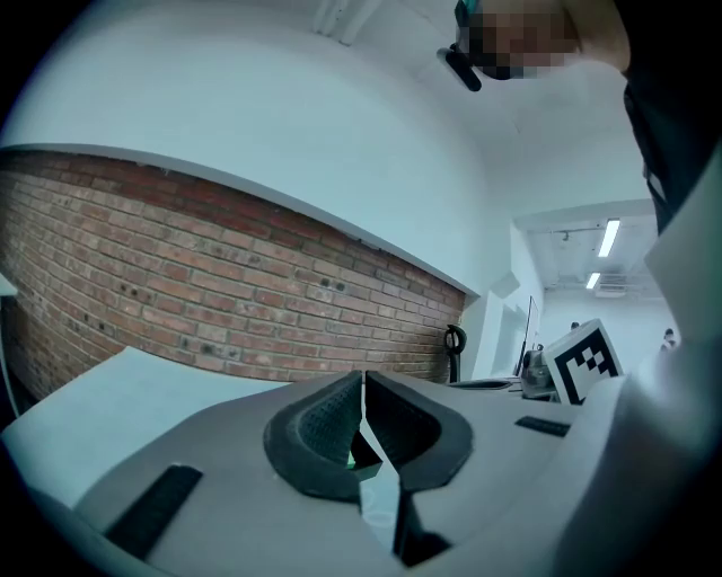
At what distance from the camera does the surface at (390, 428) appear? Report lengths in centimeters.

7.7 centimetres

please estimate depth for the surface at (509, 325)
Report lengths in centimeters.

159.9 centimetres

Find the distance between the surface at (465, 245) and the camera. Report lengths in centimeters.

99.8 centimetres

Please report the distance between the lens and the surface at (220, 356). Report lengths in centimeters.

47.9 centimetres

